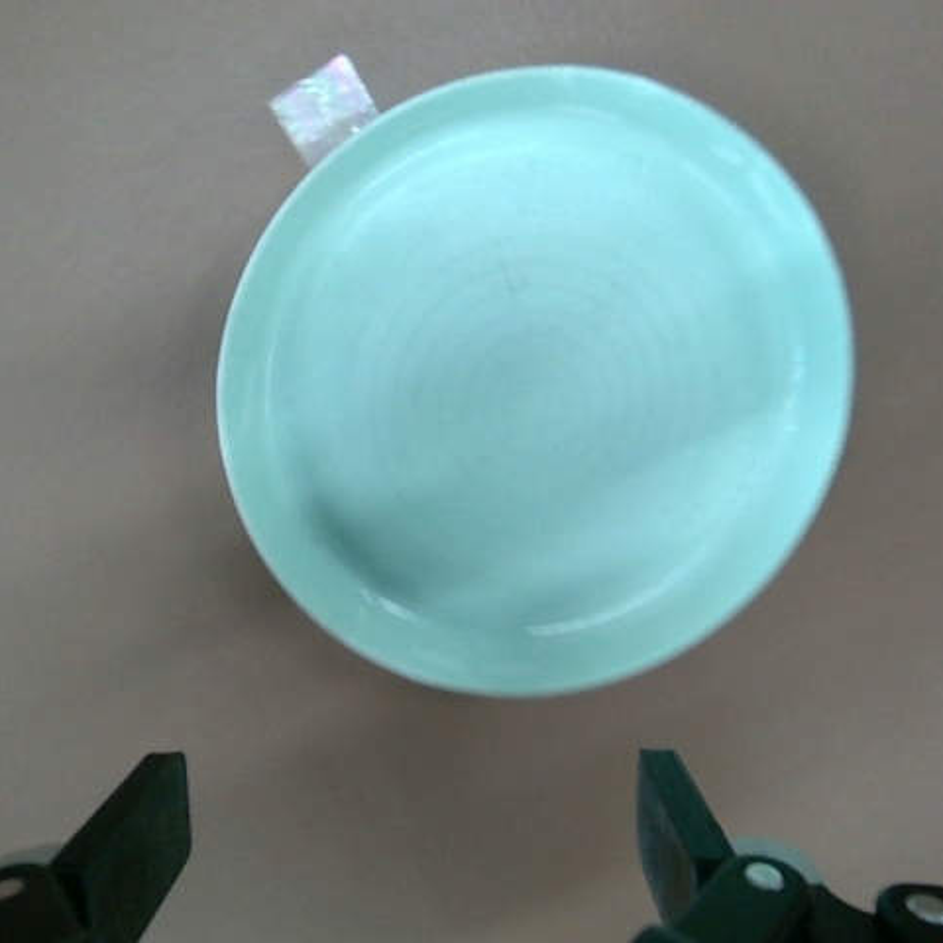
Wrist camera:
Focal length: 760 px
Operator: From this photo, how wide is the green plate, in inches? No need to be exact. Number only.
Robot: 7
